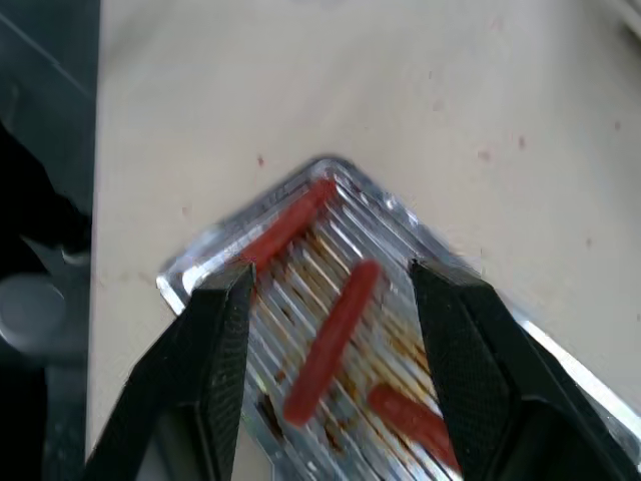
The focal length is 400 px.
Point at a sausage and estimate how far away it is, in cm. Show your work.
Pixel: (329, 347)
Edges: (292, 423), (371, 260)
Size in pixels = sqrt((371 - 292)^2 + (423 - 260)^2) = 181 px
Real size ≈ 9.1 cm
Depth = focal length * real size / size in pixels = 400 * 9.1 / 181 = 20.1 cm
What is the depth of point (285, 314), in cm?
21.5
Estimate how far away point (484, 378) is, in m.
0.063
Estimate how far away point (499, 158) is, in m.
0.256
